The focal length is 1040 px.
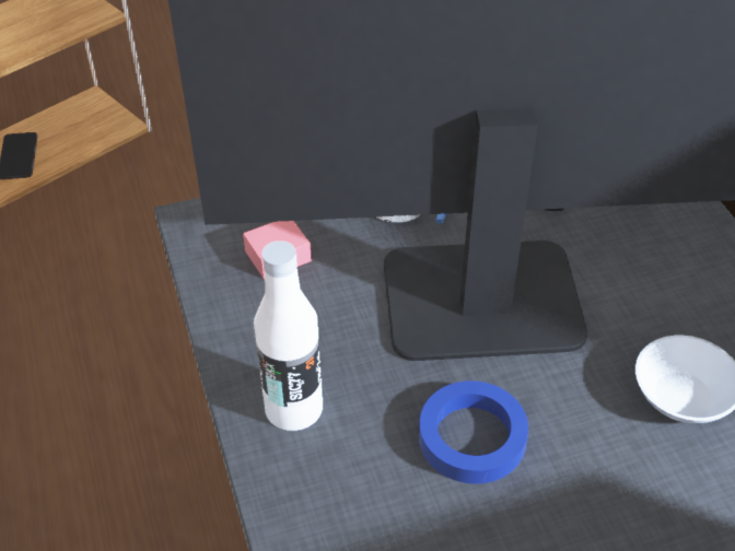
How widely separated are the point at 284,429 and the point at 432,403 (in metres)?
0.15

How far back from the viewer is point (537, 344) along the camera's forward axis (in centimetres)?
114.1

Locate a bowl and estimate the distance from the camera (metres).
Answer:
(689, 378), 1.115 metres

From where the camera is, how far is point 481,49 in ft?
3.10

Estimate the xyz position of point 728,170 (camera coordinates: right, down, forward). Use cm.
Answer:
(37.7, -11.0, 107.1)

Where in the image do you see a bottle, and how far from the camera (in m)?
(287, 343), 0.978 m

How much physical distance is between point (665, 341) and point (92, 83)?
1.82 meters

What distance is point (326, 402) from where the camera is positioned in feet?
3.62

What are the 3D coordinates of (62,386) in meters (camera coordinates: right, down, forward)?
(-0.553, 0.202, 1.916)

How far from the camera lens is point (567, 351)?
1.14 m

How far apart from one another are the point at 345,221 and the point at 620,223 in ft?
1.13

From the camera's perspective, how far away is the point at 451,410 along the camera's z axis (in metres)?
1.09

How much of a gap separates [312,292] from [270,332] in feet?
0.79

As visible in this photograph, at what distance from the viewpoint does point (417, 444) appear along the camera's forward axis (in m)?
1.06

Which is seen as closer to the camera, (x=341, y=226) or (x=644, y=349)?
(x=644, y=349)

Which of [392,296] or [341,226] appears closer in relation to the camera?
[392,296]

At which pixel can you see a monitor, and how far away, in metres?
[488,131], 0.980 metres

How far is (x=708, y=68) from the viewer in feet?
3.19

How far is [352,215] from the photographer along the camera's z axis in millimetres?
1084
